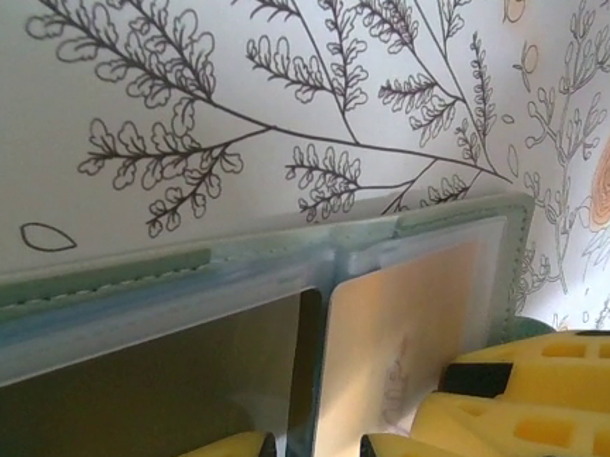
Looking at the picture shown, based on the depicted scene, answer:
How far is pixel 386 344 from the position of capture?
0.371 feet

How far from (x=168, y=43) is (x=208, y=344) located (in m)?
0.043

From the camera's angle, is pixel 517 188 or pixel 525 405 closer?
pixel 525 405

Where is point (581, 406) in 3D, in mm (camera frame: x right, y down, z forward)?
(64, 42, 125)

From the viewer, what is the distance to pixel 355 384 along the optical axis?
107mm

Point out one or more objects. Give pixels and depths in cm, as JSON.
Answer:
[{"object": "dark credit card", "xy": [307, 384], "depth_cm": 9.8}]

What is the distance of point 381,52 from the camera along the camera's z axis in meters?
0.102

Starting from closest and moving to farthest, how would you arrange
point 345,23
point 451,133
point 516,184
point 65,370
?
point 65,370 → point 345,23 → point 451,133 → point 516,184

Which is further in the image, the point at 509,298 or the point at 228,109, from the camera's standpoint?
the point at 509,298

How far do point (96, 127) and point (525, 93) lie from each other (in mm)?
112

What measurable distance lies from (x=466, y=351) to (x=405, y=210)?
0.051 metres

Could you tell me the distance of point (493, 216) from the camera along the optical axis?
0.144 meters

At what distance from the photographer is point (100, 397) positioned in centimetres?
7.2

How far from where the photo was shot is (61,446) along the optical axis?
70mm

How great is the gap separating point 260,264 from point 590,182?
0.147m

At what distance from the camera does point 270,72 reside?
0.086 m

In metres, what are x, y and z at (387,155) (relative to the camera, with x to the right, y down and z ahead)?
(0.016, -0.014, 0.110)

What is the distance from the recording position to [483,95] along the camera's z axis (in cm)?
12.8
